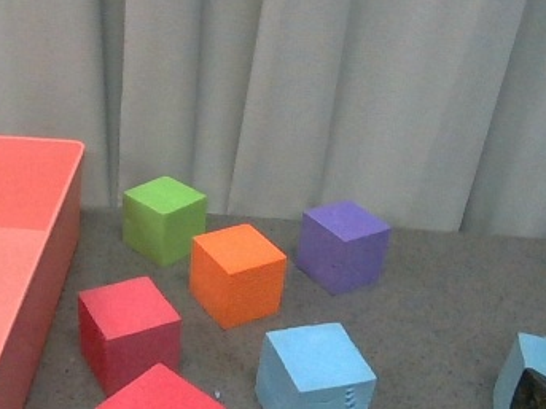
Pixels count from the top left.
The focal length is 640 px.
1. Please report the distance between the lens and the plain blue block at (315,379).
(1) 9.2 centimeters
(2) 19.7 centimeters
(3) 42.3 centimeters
3
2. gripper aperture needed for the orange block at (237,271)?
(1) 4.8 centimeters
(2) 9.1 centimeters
2
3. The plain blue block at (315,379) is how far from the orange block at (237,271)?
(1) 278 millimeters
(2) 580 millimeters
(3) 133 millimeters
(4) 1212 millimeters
3
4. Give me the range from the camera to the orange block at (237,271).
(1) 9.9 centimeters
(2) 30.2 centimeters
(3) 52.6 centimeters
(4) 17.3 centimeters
3
